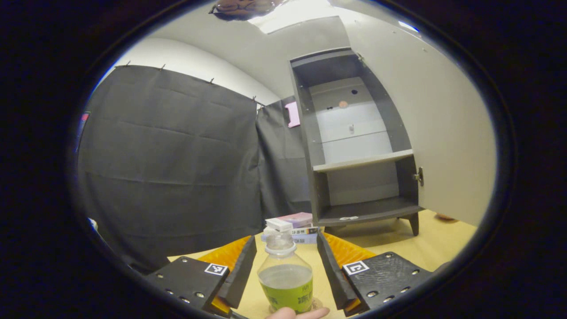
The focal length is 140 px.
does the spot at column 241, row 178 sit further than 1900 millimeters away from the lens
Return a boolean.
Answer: False
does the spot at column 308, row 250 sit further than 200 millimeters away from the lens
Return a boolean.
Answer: True
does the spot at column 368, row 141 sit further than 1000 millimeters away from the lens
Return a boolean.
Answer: False
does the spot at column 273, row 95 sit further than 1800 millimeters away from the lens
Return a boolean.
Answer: True
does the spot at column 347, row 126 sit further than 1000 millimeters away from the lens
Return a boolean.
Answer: False
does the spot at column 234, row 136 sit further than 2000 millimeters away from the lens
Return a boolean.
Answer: False
